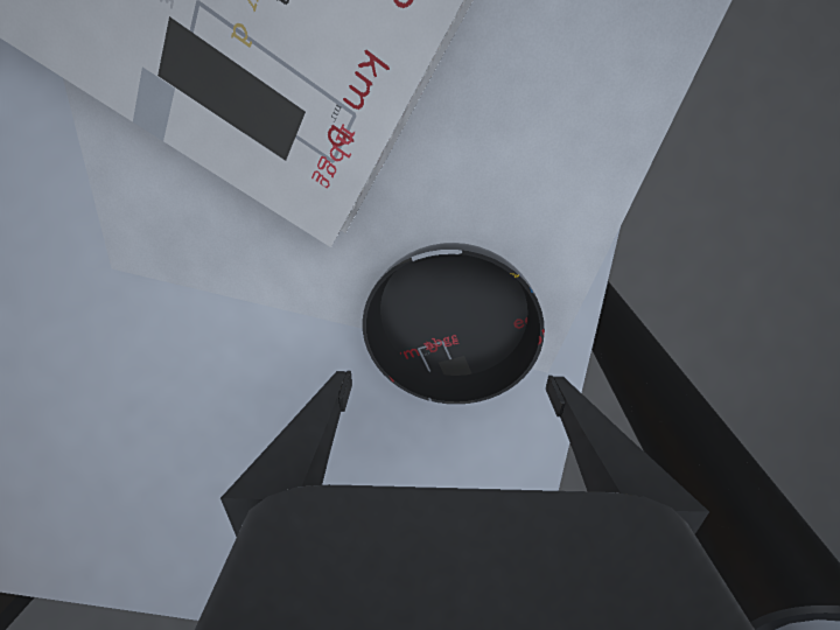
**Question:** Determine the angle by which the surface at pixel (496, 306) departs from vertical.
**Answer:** approximately 90 degrees

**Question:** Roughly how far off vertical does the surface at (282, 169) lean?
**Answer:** approximately 90 degrees

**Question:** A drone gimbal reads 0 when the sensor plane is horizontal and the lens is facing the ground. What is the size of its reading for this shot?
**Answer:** approximately 30 degrees

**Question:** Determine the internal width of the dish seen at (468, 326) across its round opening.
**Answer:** approximately 8.1 cm

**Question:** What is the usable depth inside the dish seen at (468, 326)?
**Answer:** approximately 1.8 cm

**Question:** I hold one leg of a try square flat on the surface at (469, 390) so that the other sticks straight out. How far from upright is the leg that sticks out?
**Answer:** approximately 84 degrees

